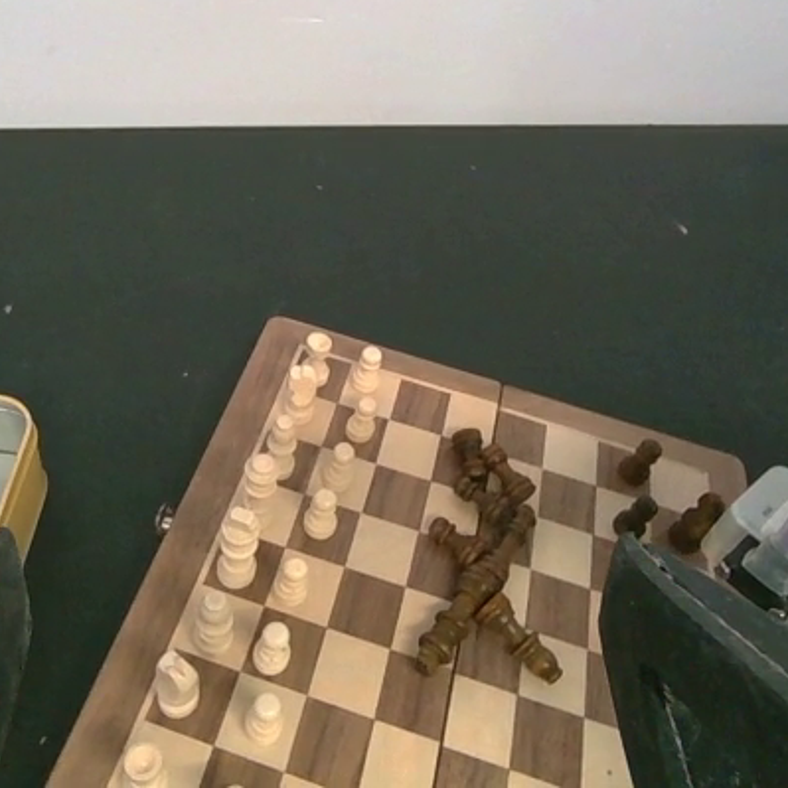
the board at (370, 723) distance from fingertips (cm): 26
